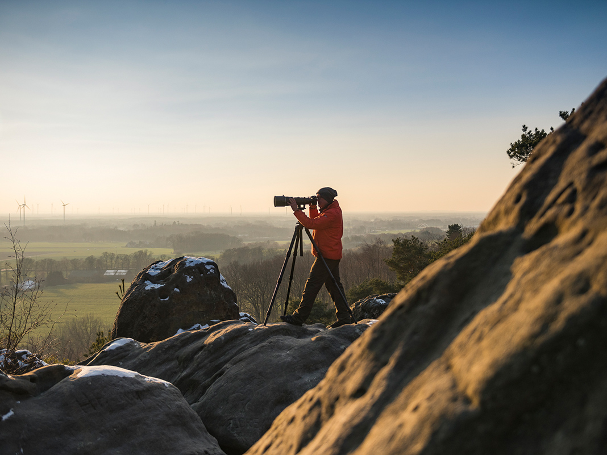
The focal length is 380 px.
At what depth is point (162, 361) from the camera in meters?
8.55

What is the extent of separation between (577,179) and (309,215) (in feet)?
19.4

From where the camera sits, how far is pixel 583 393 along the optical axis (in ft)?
5.35

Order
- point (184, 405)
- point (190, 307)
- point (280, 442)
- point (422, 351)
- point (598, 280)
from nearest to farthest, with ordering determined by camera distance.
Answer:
1. point (598, 280)
2. point (422, 351)
3. point (280, 442)
4. point (184, 405)
5. point (190, 307)

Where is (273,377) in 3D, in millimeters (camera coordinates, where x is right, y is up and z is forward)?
(-503, -2498, 6401)

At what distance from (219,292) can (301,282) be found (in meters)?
40.8

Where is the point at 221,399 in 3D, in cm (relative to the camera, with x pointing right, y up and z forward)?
(-135, -286, 640)

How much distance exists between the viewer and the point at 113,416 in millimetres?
4686

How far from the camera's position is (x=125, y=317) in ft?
37.9

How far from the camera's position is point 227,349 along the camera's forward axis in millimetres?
7851

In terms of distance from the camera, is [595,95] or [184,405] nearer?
[595,95]

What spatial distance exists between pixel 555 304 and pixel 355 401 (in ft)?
4.38

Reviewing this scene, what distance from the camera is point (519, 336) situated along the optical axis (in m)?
1.83

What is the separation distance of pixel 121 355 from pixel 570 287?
9.54 metres

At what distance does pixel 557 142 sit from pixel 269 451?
3103 mm

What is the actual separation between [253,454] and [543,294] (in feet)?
8.80

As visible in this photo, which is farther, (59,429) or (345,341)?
(345,341)

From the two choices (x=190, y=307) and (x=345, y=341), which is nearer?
(x=345, y=341)

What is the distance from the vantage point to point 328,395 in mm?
2790

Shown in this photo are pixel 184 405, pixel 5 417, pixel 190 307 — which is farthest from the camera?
pixel 190 307

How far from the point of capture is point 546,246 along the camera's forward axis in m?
2.19

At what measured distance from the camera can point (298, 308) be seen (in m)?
8.22

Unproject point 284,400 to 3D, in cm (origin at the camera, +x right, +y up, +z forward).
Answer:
(-30, -274, 610)
